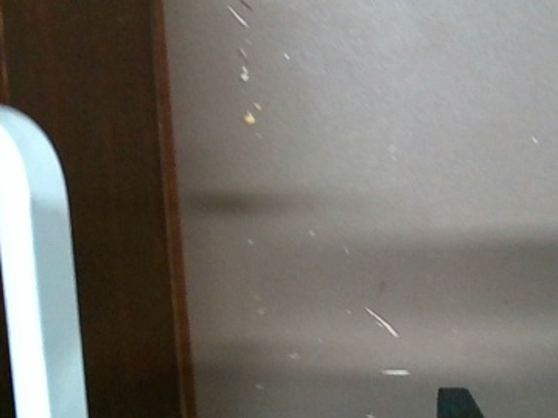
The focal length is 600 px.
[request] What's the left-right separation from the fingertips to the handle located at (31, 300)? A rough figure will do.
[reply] Left 4 cm
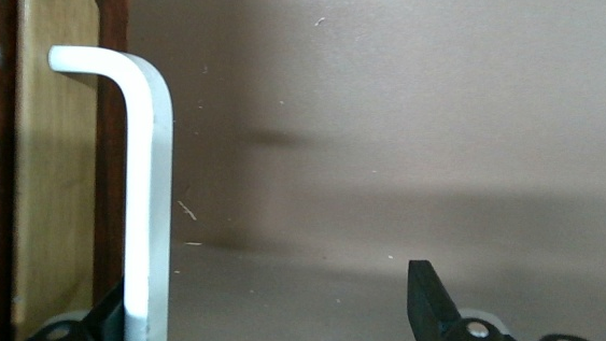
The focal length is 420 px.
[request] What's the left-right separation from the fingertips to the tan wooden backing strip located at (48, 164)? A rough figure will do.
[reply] Left 7 cm
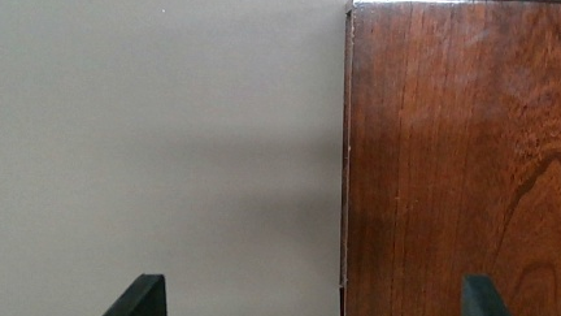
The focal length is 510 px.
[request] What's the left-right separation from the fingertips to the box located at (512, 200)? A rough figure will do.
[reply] Right 14 cm
